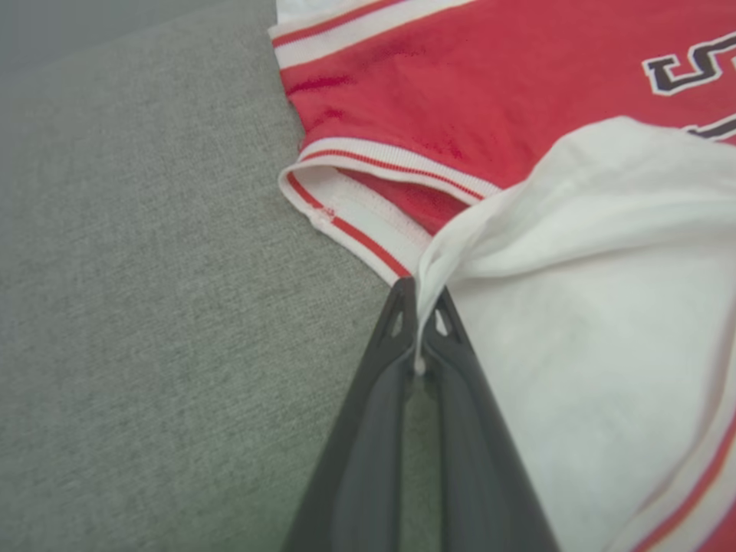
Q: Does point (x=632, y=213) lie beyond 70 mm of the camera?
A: Yes.
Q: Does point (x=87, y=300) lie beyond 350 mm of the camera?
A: No.
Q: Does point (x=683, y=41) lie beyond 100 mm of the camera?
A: Yes.
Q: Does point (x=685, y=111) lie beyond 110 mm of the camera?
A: Yes.
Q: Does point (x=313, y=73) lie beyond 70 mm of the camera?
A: Yes.
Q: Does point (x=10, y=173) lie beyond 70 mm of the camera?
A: Yes.
